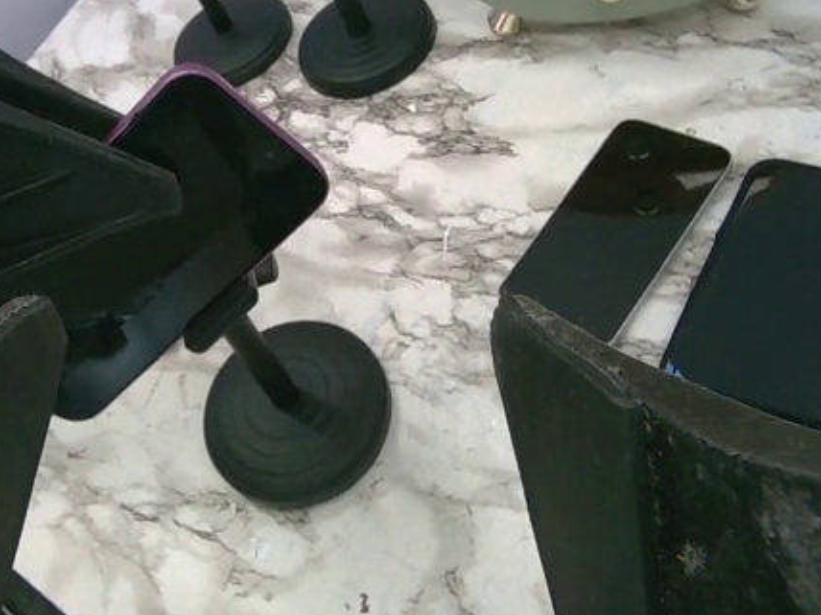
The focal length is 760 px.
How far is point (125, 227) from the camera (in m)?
0.239
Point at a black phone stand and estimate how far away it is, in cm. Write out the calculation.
Position in the image: (298, 405)
Opposite edges: (214, 461), (345, 330)
Apparent size = √((345 − 214)² + (461 − 330)²) = 185 px
Real size ≈ 10.9 cm
Depth = focal length × real size / apparent size = 760 × 10.9 / 185 = 44.8 cm
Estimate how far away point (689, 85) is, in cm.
47.0
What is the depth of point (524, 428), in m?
0.128
